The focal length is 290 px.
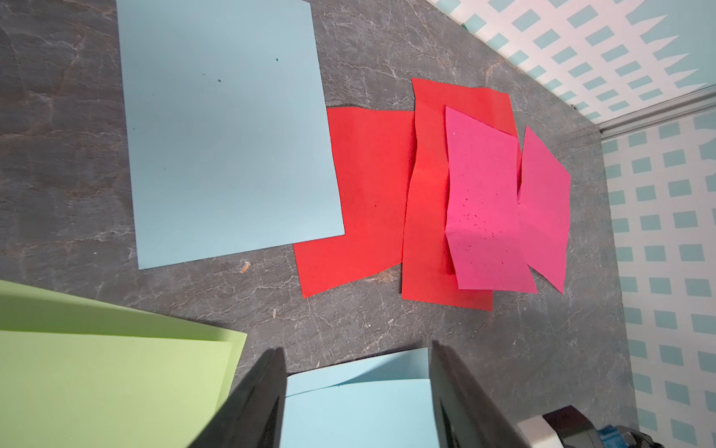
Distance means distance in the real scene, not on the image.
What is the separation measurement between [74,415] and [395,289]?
0.226 m

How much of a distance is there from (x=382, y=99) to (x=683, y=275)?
0.692 meters

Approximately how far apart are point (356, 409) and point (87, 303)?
200 millimetres

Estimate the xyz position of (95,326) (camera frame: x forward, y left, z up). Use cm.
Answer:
(16.4, 15.0, -5.5)

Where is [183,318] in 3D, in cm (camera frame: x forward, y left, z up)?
(18.7, 11.4, -5.7)

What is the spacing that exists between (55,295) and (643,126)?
3.142 feet

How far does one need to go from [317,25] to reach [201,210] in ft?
0.640

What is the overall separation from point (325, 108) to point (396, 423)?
0.893ft

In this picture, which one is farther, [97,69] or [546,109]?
[546,109]

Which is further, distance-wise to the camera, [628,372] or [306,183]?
[628,372]

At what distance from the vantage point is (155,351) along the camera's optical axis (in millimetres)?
166

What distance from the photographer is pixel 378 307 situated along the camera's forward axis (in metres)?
0.268

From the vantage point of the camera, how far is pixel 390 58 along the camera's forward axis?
1.021 ft

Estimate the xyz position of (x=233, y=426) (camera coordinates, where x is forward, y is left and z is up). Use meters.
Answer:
(0.065, 0.028, -0.042)

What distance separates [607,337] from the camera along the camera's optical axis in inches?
20.40

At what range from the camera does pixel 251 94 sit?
22.4 cm

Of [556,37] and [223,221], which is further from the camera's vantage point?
[556,37]

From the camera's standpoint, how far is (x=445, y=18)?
375mm

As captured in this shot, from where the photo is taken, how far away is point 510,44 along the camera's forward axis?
1.545ft

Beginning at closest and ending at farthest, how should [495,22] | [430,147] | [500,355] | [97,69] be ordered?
[97,69], [430,147], [500,355], [495,22]

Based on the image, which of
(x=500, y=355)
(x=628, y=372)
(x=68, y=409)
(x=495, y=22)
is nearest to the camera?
(x=68, y=409)

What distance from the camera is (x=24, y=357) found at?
0.450 ft

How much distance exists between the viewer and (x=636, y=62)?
0.496 m
